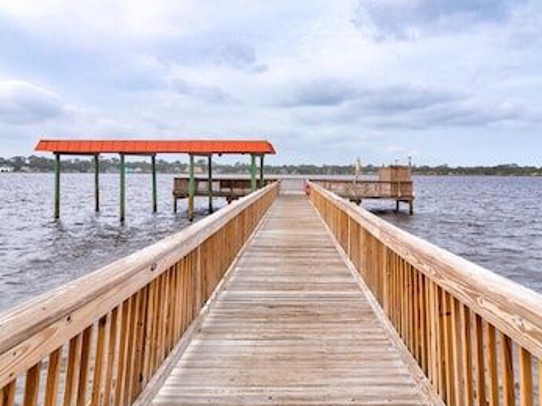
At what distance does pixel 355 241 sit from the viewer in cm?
732

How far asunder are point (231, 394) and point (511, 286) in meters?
2.09

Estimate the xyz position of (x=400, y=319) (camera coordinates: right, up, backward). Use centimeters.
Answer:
(114, -101, -414)

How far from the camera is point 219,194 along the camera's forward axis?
102ft

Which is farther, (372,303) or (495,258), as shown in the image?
(495,258)

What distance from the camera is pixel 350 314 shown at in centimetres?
518

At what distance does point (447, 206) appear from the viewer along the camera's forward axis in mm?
45127

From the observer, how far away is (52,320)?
6.04 ft

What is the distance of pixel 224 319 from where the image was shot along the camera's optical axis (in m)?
5.07

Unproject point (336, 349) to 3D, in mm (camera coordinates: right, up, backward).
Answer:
(582, -1266, -4186)

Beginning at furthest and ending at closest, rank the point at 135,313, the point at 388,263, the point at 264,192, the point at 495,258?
1. the point at 495,258
2. the point at 264,192
3. the point at 388,263
4. the point at 135,313

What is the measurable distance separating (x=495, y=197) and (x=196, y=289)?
70467mm

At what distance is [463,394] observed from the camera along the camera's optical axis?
266cm

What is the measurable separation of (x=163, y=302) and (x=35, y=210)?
43177 mm

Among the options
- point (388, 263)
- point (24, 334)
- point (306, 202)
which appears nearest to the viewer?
point (24, 334)

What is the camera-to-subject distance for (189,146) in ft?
85.5

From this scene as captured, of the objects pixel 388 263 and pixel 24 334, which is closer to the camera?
pixel 24 334

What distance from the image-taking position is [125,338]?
2.84m

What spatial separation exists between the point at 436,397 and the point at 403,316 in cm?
107

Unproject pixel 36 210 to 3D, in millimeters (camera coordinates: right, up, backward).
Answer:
(-20140, -521, -42168)

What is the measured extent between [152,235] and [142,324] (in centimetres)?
2226

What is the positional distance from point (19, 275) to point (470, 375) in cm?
1560

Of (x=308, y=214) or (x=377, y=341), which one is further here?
(x=308, y=214)
